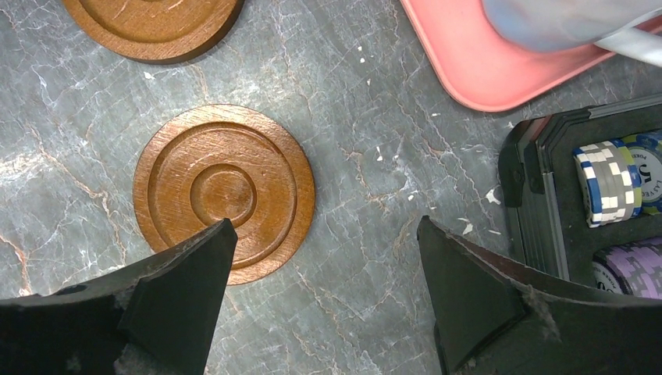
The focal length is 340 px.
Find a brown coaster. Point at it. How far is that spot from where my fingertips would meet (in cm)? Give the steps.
Where the fingertips would meet: at (325, 226), depth ~ 15.0 cm
Brown coaster: at (224, 168), depth ~ 20.4 cm
Forward = object depth - fingertip depth = 20.4 - 15.0 = 5.4 cm
Right of the fingertips ~ -6.2 cm
Down from the fingertips ~ -2.9 cm
Total distance = sqrt(forward**2 + right**2 + down**2) = sqrt(5.4**2 + (-6.2)**2 + (-2.9)**2) = 8.7 cm
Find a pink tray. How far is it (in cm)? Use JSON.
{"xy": [495, 74], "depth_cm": 20.4}
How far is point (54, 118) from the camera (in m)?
0.208
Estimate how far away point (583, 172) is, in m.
0.152
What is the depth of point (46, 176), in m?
0.211
